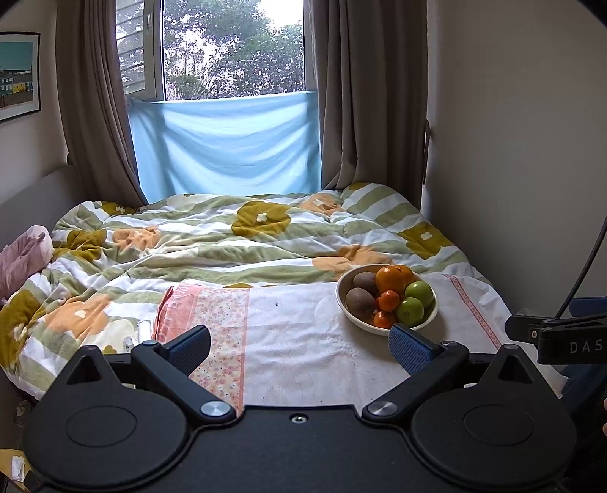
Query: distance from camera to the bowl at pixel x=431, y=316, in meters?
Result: Depth: 0.444 meters.
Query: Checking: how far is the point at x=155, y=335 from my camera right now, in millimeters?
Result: The depth is 426 millimeters.
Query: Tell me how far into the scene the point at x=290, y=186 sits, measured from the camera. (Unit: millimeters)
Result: 1667 millimeters from the camera.
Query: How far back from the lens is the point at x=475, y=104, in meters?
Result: About 0.916 meters from the camera.
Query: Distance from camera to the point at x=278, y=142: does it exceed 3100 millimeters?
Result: No.
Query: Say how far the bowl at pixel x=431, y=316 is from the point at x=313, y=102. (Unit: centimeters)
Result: ~140.8 centimeters
